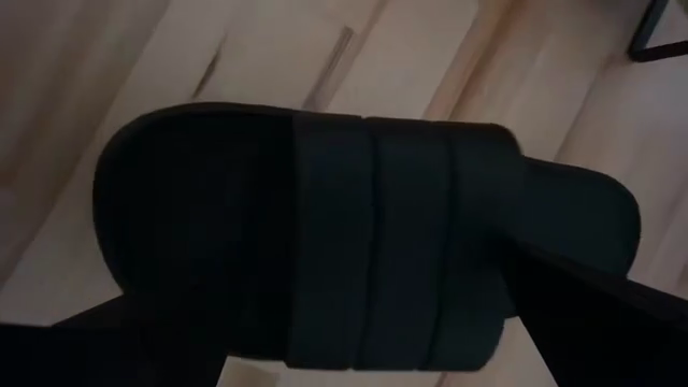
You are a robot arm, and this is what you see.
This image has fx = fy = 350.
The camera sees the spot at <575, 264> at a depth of 8.5 cm.
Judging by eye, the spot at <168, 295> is 6.7 cm from the camera.
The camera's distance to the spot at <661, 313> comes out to 6.1 cm.
